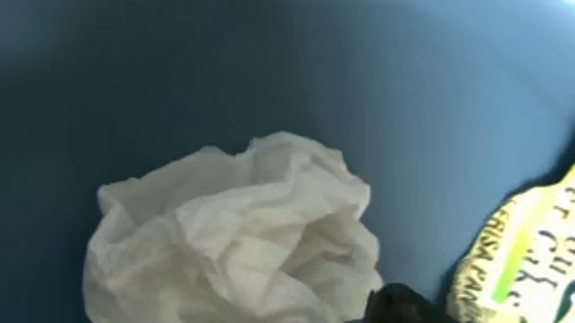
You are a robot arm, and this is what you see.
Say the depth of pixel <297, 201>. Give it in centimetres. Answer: Around 11.0 centimetres.
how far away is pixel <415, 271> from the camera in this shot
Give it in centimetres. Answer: About 13.2 centimetres.
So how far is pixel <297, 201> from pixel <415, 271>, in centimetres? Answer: Estimated: 3.5 centimetres.
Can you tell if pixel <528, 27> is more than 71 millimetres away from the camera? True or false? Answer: True.
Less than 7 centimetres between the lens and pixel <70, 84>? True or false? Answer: False.
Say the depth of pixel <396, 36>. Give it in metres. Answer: Close to 0.132 metres.
